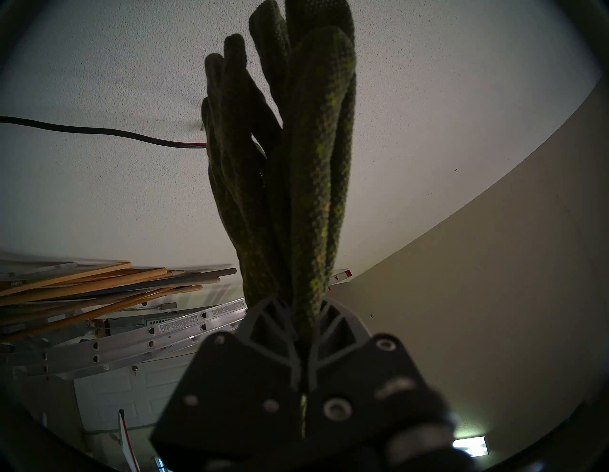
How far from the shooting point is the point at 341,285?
2724mm

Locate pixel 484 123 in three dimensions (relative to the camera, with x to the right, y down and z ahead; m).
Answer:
(0.814, -0.480, 0.888)

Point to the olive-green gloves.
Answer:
(297, 158)

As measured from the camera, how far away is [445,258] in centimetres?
184.5

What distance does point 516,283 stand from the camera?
1.429 meters

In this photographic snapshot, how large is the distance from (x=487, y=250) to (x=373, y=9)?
1.835m

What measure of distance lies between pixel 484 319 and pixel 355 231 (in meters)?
1.299

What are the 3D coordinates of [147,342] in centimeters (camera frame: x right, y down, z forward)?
(-81.8, 58.9, 110.8)

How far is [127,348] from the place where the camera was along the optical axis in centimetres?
104.1

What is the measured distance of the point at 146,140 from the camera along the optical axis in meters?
0.394

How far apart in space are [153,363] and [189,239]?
102.97 inches

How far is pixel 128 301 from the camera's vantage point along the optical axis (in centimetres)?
101.6

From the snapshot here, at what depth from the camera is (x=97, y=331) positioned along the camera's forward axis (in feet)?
5.765

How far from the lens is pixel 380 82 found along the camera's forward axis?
1.964ft

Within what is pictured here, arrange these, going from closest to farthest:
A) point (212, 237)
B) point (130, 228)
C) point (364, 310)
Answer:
point (130, 228) → point (212, 237) → point (364, 310)

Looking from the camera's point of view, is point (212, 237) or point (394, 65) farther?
point (212, 237)

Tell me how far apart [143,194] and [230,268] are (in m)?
0.685

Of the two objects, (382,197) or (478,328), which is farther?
(478,328)
